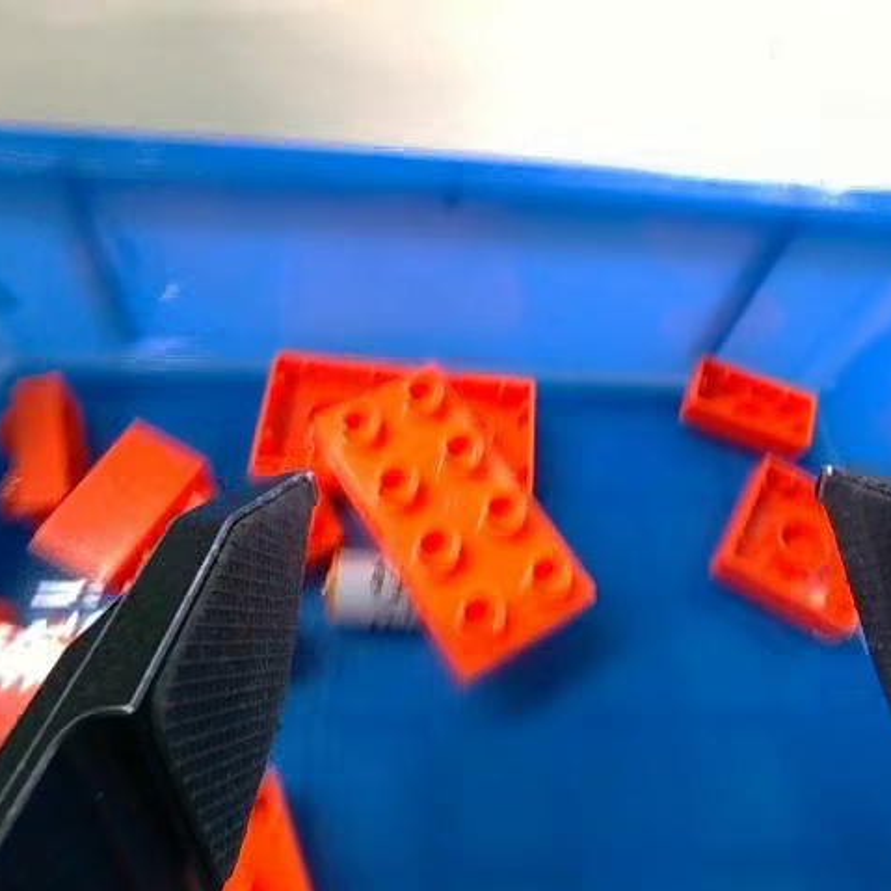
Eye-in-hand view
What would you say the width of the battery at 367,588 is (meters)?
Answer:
0.016 meters.
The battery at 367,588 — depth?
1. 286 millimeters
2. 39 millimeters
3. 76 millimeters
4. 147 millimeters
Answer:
4. 147 millimeters
